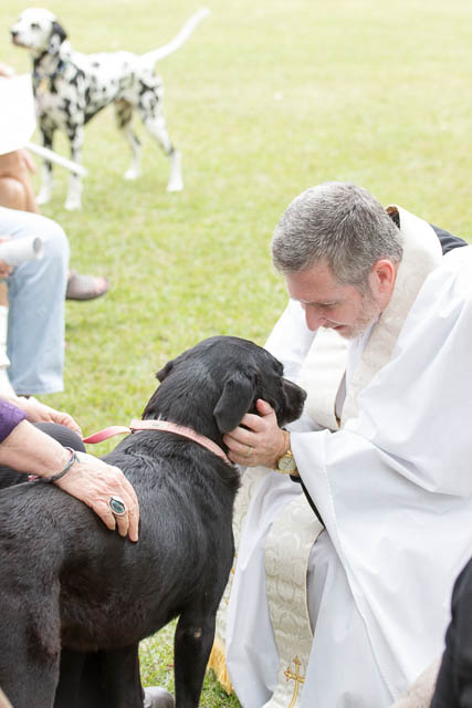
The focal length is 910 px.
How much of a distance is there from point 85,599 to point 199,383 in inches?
31.1

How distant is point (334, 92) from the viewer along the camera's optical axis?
49.2 ft

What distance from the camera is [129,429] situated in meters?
3.06

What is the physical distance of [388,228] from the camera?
3.16 m

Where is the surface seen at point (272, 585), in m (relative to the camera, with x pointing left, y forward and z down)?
(-0.13, 3.27, 0.83)

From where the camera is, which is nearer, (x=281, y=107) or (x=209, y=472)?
(x=209, y=472)

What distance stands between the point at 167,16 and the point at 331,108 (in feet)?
32.4

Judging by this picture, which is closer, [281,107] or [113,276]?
[113,276]

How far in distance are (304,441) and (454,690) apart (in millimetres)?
1614

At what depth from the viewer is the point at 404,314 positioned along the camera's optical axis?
3254mm

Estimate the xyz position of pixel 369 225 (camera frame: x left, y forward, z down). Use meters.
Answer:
(-0.45, 3.08, -0.44)

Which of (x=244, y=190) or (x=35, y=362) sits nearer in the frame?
(x=35, y=362)

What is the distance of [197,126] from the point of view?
13.0 meters

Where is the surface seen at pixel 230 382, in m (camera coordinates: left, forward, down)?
(0.02, 2.91, 0.09)

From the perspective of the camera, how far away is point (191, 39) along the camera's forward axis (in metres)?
19.4

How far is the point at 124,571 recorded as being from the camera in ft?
8.27

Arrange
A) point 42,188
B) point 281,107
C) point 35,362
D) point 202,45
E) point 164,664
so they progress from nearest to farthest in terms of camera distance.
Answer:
point 164,664
point 35,362
point 42,188
point 281,107
point 202,45

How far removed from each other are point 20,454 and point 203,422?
2.15 feet

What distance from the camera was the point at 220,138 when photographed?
1241 cm

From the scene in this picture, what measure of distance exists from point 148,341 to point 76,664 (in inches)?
151

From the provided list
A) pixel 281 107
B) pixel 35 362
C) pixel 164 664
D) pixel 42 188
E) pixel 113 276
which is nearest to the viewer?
pixel 164 664

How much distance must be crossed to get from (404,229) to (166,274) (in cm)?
476

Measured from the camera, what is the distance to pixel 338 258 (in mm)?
3053
